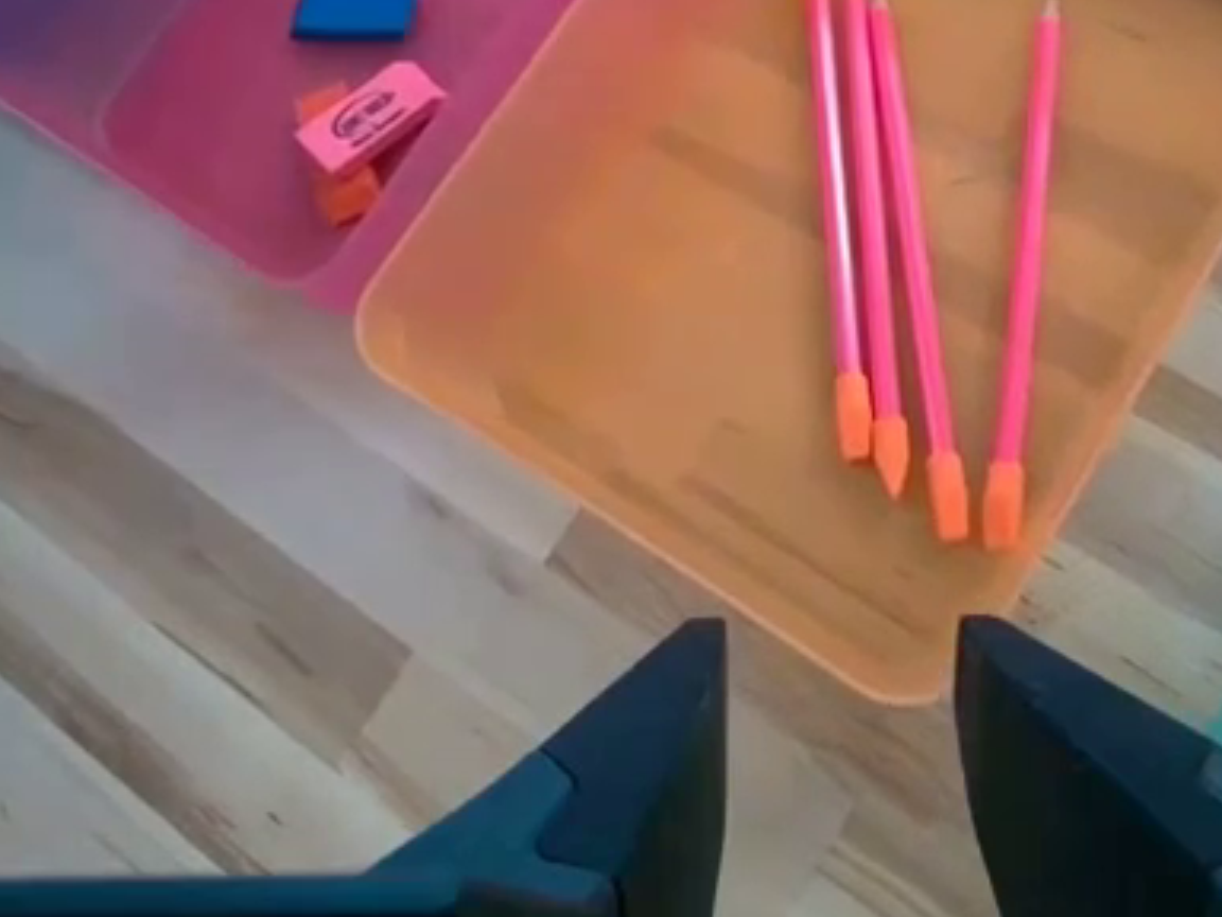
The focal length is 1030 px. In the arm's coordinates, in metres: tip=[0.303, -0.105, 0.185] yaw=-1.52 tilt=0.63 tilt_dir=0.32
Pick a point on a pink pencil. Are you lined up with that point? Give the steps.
Pink pencil: pixel (1007, 460)
Going straight down, the gripper lands at: (922, 714)
Offset right in the picture ≈ 0.027 m
Offset up in the picture ≈ 0.073 m
Picture right, in the arm's axes = (cos(yaw), sin(yaw)) = (cos(-1.52), sin(-1.52)) = (0.051, -0.999)
Picture up, in the arm's axes = (-sin(yaw), cos(yaw)) = (0.999, 0.051)
Move = offset right * picture right + offset up * picture up = 0.027 * (0.051, -0.999) + 0.073 * (0.999, 0.051) = (0.074, -0.023) m
Target = tip + move = (0.303, -0.105) + (0.074, -0.023) = (0.377, -0.128) m
Distance to move = sqrt(0.074^2 + (-0.023)^2) = 0.077 m
Lined up (within 0.02 m)? 0.077 >= 0.02, so no
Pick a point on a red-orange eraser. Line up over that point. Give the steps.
Red-orange eraser: pixel (943, 466)
Going straight down, the gripper lands at: (922, 714)
Offset right in the picture ≈ 0.009 m
Offset up in the picture ≈ 0.071 m
Picture right, in the arm's axes = (cos(yaw), sin(yaw)) = (cos(-1.52), sin(-1.52)) = (0.051, -0.999)
Picture up, in the arm's axes = (-sin(yaw), cos(yaw)) = (0.999, 0.051)
Move = offset right * picture right + offset up * picture up = 0.009 * (0.051, -0.999) + 0.071 * (0.999, 0.051) = (0.071, -0.005) m
Target = tip + move = (0.303, -0.105) + (0.071, -0.005) = (0.374, -0.110) m
Distance to move = sqrt(0.071^2 + (-0.005)^2) = 0.071 m
Lined up before moving (within 0.02 m)? 0.071 >= 0.02, so no
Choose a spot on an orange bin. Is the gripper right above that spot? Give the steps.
Orange bin: pixel (596, 294)
Going straight down, the gripper lands at: (922, 714)
Offset right in the picture ≈ -0.102 m
Offset up in the picture ≈ 0.135 m
Picture right, in the arm's axes = (cos(yaw), sin(yaw)) = (cos(-1.52), sin(-1.52)) = (0.051, -0.999)
Picture up, in the arm's axes = (-sin(yaw), cos(yaw)) = (0.999, 0.051)
Move = offset right * picture right + offset up * picture up = -0.102 * (0.051, -0.999) + 0.135 * (0.999, 0.051) = (0.130, 0.109) m
Target = tip + move = (0.303, -0.105) + (0.130, 0.109) = (0.433, 0.004) m
Distance to move = sqrt(0.130^2 + 0.109^2) = 0.170 m
Lined up (within 0.02 m)? 0.170 >= 0.02, so no
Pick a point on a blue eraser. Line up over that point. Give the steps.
Blue eraser: pixel (348, 7)
Going straight down, the gripper lands at: (922, 714)
Offset right in the picture ≈ -0.197 m
Offset up in the picture ≈ 0.249 m
Picture right, in the arm's axes = (cos(yaw), sin(yaw)) = (cos(-1.52), sin(-1.52)) = (0.051, -0.999)
Picture up, in the arm's axes = (-sin(yaw), cos(yaw)) = (0.999, 0.051)
Move = offset right * picture right + offset up * picture up = -0.197 * (0.051, -0.999) + 0.249 * (0.999, 0.051) = (0.239, 0.210) m
Target = tip + move = (0.303, -0.105) + (0.239, 0.210) = (0.542, 0.105) m
Distance to move = sqrt(0.239^2 + 0.210^2) = 0.318 m
Lined up before moving (within 0.02 m)? 0.318 >= 0.02, so no
